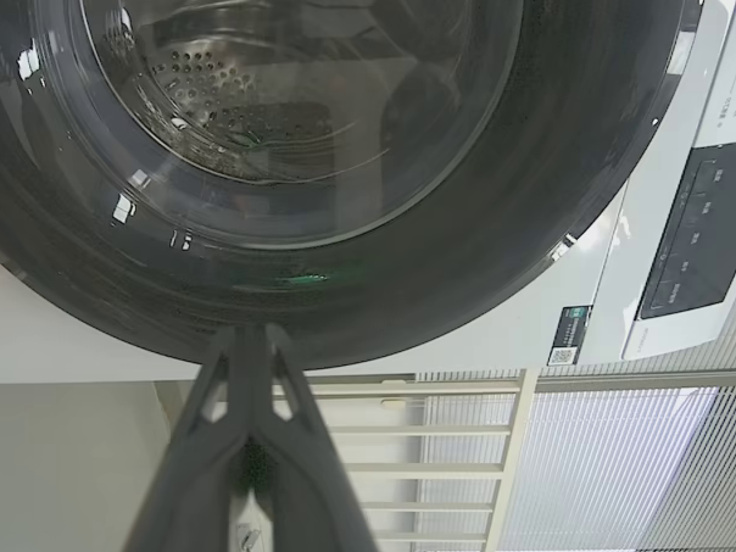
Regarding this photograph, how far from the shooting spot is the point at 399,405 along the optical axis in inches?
68.74

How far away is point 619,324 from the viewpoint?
1.793 feet

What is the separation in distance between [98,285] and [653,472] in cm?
207.9

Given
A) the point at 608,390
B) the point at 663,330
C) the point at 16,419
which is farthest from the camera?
the point at 608,390

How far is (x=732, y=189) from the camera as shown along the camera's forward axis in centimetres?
48.3

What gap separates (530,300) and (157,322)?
29.8cm

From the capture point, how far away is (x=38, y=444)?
0.94m

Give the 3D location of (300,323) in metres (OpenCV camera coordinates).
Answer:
(-0.049, 0.036, 0.441)

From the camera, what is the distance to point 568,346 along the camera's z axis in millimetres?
552

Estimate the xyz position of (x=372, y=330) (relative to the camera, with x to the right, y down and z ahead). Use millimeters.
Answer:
(3, 40, 447)

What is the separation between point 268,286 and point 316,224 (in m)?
0.06

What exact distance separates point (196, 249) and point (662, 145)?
0.33m

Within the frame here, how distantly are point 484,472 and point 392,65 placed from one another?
1.67 metres

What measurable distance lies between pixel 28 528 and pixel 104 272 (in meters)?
0.73

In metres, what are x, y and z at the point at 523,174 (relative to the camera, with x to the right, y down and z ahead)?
(0.099, -0.066, 0.405)

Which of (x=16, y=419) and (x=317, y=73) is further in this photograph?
(x=16, y=419)

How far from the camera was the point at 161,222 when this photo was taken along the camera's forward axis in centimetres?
41.6

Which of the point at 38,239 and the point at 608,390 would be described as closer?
the point at 38,239

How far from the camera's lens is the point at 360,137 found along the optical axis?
0.42m

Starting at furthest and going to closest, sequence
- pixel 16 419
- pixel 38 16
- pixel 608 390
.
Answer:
pixel 608 390, pixel 16 419, pixel 38 16

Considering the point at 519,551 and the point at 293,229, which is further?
the point at 519,551

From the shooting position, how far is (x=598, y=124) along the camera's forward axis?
1.259 ft

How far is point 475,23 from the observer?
14.71 inches
